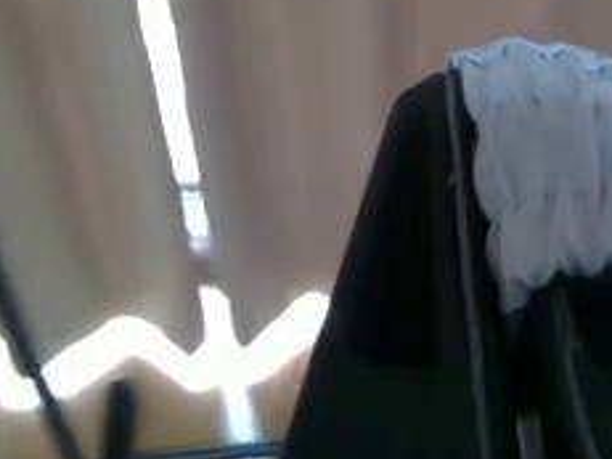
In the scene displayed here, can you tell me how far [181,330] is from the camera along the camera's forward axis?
4.198 feet

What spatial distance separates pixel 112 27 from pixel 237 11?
133mm

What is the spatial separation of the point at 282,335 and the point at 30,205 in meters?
0.403

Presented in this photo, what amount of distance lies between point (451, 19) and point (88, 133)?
1.462 feet

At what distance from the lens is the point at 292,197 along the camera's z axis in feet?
3.776

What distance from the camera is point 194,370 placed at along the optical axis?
4.172 feet

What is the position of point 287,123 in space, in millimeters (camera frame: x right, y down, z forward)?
(-21, -131, 1061)

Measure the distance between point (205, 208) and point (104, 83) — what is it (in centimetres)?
22.2

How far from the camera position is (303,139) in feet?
3.545

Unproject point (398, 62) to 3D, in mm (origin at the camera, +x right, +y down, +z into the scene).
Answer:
(109, -196, 990)

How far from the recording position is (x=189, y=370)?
1272 mm

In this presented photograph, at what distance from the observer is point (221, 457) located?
3.844 ft

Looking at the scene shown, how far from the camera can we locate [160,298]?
125.9 cm

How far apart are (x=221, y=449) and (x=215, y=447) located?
1.4 centimetres

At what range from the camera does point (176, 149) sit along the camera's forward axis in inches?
42.01

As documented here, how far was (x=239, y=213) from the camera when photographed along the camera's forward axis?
3.785 feet

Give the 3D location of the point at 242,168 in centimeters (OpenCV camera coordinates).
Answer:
(-7.8, -7.8, 109.9)
